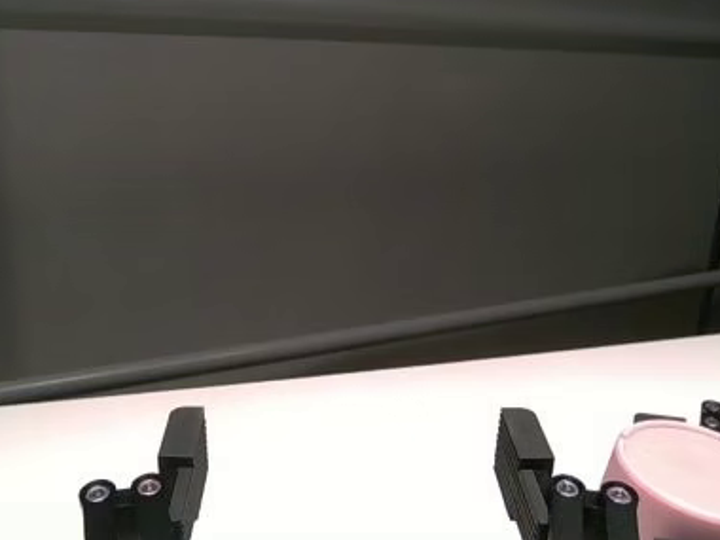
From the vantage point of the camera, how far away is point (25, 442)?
0.382 m

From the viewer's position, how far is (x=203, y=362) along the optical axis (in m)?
0.756

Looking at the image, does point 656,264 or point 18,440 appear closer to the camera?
point 18,440

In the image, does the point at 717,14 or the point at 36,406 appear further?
the point at 717,14

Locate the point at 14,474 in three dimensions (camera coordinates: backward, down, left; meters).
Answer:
(-0.356, 0.100, 0.168)

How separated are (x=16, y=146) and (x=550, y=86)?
2.416 ft

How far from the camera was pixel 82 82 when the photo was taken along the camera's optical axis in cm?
76.7

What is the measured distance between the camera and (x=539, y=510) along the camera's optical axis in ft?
0.463

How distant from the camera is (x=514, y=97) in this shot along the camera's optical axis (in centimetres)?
106.5

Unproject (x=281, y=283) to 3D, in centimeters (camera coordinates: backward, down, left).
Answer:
(-97.3, 1.7, 10.4)

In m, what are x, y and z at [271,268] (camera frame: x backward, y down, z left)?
(-0.959, -0.003, 0.115)

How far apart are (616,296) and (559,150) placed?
24.1cm

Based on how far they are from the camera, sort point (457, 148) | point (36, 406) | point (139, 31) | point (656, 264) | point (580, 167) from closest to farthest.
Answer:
point (36, 406) → point (139, 31) → point (457, 148) → point (580, 167) → point (656, 264)

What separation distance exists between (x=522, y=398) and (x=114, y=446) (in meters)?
0.249

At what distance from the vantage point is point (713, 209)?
1370mm

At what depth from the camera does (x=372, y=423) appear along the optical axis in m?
0.436

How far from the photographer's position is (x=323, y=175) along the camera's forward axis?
3.118 feet

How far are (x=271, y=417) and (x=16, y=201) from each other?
49.5 cm

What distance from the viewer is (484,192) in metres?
1.094

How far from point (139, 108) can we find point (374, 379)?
1.566ft

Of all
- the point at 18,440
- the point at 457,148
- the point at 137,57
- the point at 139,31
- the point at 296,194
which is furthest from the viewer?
the point at 457,148

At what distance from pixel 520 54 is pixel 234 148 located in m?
0.440

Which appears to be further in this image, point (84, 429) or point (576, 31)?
point (576, 31)
